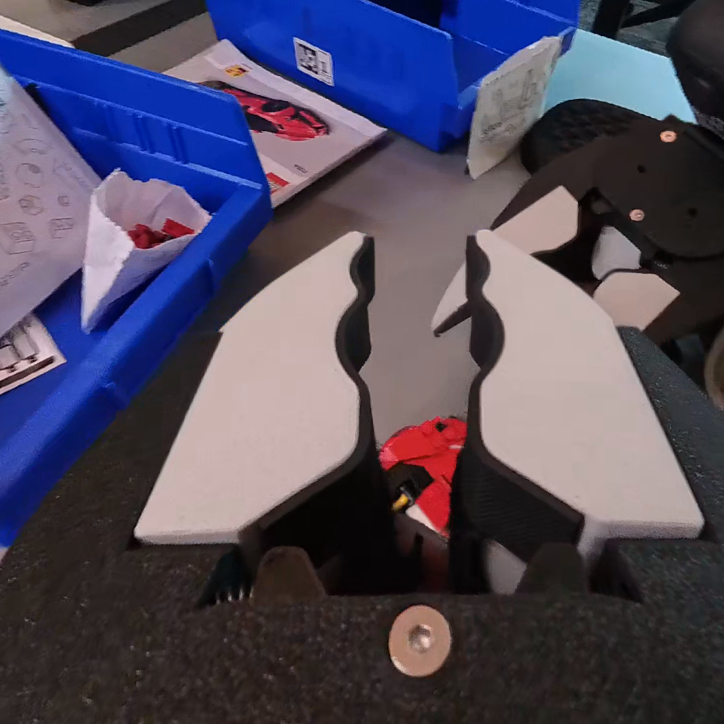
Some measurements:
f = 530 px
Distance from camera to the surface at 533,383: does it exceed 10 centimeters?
No.
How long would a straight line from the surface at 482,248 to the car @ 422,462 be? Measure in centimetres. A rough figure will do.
15 centimeters.
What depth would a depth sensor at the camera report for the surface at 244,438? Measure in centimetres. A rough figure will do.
8 centimeters.
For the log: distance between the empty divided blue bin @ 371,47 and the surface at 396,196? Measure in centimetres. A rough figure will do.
11 centimeters.
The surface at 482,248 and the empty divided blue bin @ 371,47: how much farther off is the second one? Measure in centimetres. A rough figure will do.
25 centimeters.
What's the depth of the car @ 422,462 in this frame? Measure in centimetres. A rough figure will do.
25 centimeters.
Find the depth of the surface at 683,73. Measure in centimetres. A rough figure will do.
16 centimeters.
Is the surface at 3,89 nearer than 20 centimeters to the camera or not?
No.
